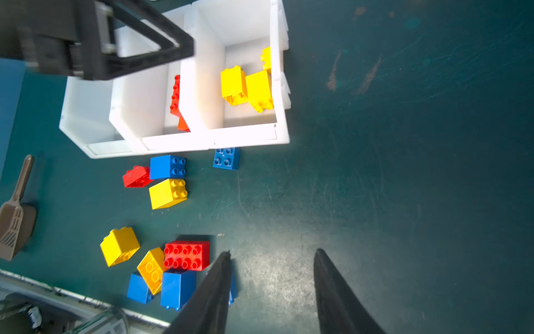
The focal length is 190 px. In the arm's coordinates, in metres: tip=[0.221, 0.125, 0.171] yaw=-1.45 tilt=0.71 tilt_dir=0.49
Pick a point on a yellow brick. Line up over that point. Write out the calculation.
Yellow brick: at (151, 267)
Where the gripper would land: (301, 218)
Offset right in the picture ≈ -0.223 m
Offset up in the picture ≈ -0.071 m
Picture right, in the arm's axes = (cos(yaw), sin(yaw)) = (cos(-1.45), sin(-1.45)) = (0.121, -0.993)
Picture up, in the arm's axes = (-sin(yaw), cos(yaw)) = (0.993, 0.121)
Move = offset right * picture right + offset up * picture up = -0.223 * (0.121, -0.993) + (-0.071) * (0.993, 0.121) = (-0.097, 0.213) m
Goal = tip + move = (0.221, 0.125) + (-0.097, 0.213) = (0.124, 0.338) m
Length of the move = sqrt((-0.097)^2 + 0.213^2) = 0.234 m
Lined up before moving (within 0.02 m)? 0.234 >= 0.02, so no
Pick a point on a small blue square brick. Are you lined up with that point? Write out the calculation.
Small blue square brick: at (167, 166)
Where the gripper would land: (301, 218)
Offset right in the picture ≈ -0.197 m
Offset up in the picture ≈ 0.069 m
Picture right, in the arm's axes = (cos(yaw), sin(yaw)) = (cos(-1.45), sin(-1.45)) = (0.121, -0.993)
Picture up, in the arm's axes = (-sin(yaw), cos(yaw)) = (0.993, 0.121)
Move = offset right * picture right + offset up * picture up = -0.197 * (0.121, -0.993) + 0.069 * (0.993, 0.121) = (0.045, 0.204) m
Goal = tip + move = (0.221, 0.125) + (0.045, 0.204) = (0.266, 0.329) m
Length of the move = sqrt(0.045^2 + 0.204^2) = 0.209 m
Lined up (within 0.02 m)? 0.209 >= 0.02, so no
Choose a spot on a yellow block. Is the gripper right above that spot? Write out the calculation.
Yellow block: at (119, 246)
Where the gripper would land: (301, 218)
Offset right in the picture ≈ -0.277 m
Offset up in the picture ≈ -0.045 m
Picture right, in the arm's axes = (cos(yaw), sin(yaw)) = (cos(-1.45), sin(-1.45)) = (0.121, -0.993)
Picture up, in the arm's axes = (-sin(yaw), cos(yaw)) = (0.993, 0.121)
Move = offset right * picture right + offset up * picture up = -0.277 * (0.121, -0.993) + (-0.045) * (0.993, 0.121) = (-0.078, 0.270) m
Goal = tip + move = (0.221, 0.125) + (-0.078, 0.270) = (0.143, 0.395) m
Length of the move = sqrt((-0.078)^2 + 0.270^2) = 0.281 m
Lined up (within 0.02 m)? 0.281 >= 0.02, so no
